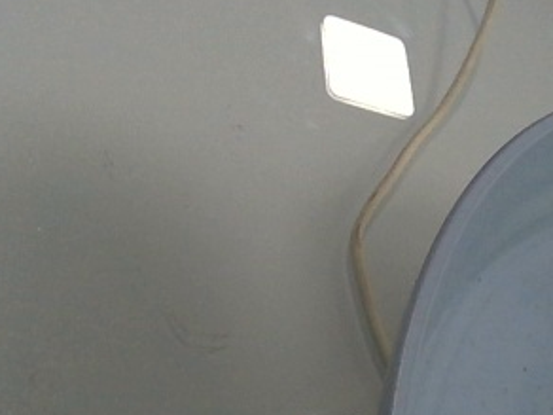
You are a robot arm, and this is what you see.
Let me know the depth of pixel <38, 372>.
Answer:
32.5 cm
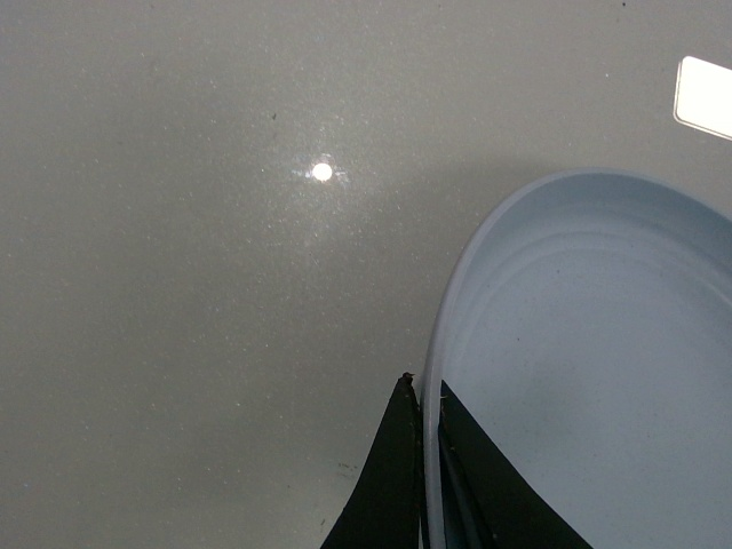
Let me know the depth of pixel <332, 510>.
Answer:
14.9 cm
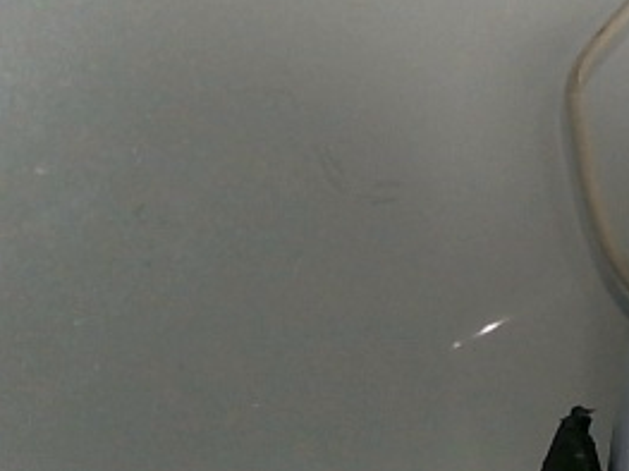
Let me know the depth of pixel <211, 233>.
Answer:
34.6 cm
